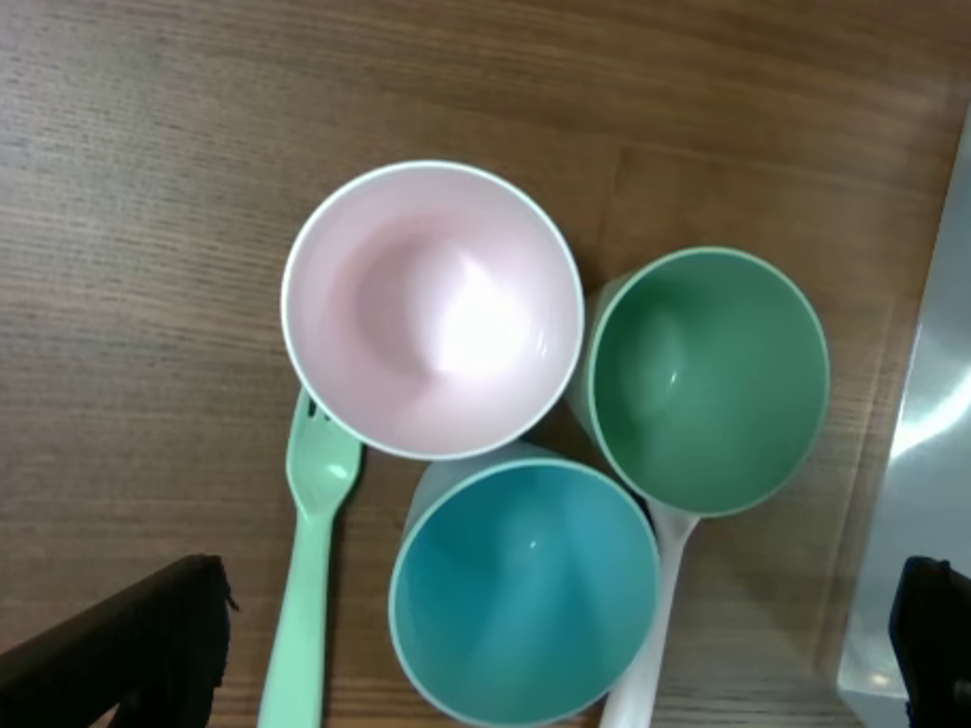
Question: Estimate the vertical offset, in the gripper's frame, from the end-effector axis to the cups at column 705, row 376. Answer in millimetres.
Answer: 55 millimetres down

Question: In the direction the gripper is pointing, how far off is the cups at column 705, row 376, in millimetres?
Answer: roughly 162 millimetres

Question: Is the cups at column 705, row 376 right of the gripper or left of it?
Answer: right

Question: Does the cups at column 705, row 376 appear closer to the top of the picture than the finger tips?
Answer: yes

